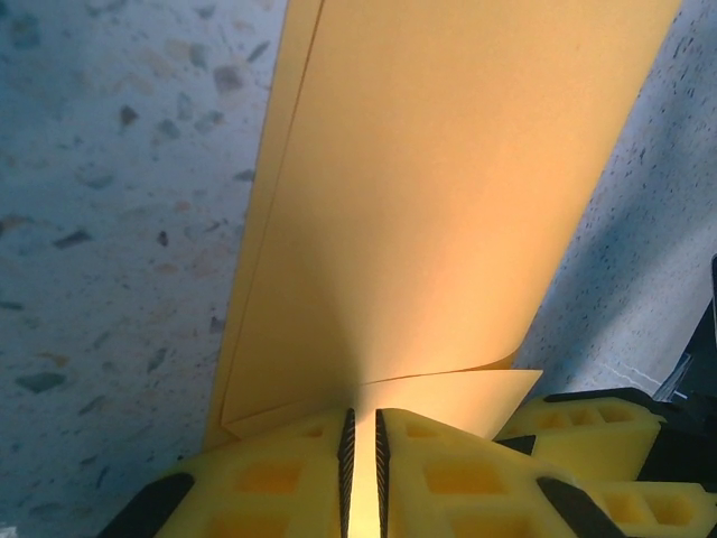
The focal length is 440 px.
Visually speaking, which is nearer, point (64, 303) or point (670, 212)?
point (64, 303)

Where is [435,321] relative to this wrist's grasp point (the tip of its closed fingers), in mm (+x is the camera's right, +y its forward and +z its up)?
(17, 8, 22)

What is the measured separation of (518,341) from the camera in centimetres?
14.1

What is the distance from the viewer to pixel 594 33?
0.098 metres

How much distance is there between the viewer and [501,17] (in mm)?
75

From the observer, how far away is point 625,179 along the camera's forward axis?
147 millimetres

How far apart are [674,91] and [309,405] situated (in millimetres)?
156

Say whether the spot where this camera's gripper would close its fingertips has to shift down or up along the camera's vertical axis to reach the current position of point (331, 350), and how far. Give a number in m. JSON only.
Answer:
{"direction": "up", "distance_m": 0.019}

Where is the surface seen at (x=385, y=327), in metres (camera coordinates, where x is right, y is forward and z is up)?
(0.006, 0.089, -0.012)

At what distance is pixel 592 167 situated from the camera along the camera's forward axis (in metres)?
0.125

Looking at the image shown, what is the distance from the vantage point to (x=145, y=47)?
43mm

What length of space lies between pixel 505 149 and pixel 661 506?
10.9 cm

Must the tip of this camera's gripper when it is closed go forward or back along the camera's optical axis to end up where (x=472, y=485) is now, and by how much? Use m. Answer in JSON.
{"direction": "back", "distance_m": 0.028}

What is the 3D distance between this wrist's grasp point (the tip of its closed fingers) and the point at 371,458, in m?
0.020

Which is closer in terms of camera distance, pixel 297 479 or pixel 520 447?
pixel 297 479

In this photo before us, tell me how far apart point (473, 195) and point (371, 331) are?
35 millimetres

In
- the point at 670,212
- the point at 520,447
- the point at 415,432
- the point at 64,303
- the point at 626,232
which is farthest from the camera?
the point at 670,212

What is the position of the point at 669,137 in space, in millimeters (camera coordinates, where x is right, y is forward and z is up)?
(115, 160, 49)

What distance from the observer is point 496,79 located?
0.081 m

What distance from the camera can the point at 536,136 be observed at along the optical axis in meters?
0.099

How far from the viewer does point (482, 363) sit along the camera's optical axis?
0.128 meters

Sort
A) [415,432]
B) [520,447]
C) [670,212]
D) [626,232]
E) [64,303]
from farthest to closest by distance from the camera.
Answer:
1. [670,212]
2. [626,232]
3. [520,447]
4. [415,432]
5. [64,303]

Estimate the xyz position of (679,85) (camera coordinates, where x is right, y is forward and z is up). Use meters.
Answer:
(0.108, 0.145, 0.061)

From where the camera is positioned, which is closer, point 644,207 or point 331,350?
point 331,350

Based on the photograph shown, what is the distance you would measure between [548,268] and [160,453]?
115 millimetres

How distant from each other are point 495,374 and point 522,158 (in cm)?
7.2
